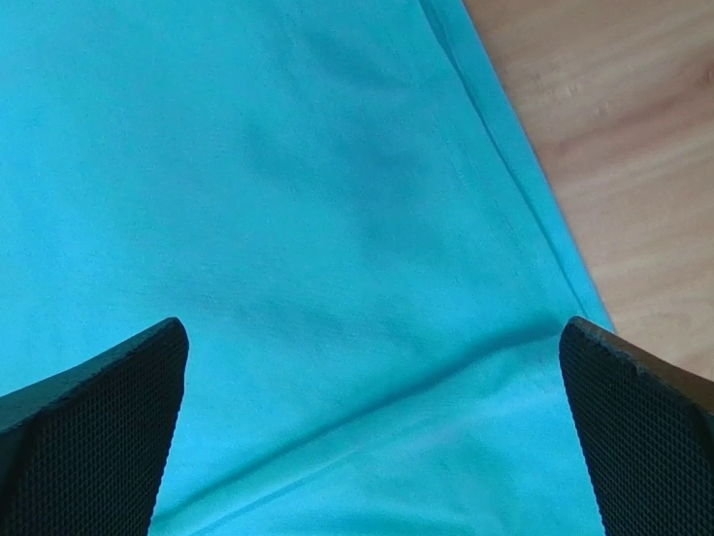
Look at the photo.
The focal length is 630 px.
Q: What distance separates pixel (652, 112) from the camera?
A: Around 0.210 meters
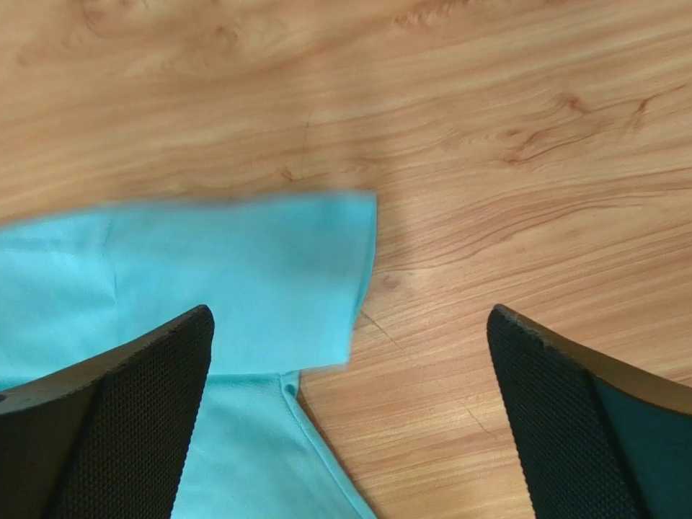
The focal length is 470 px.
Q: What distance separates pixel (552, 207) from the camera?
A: Around 0.262 meters
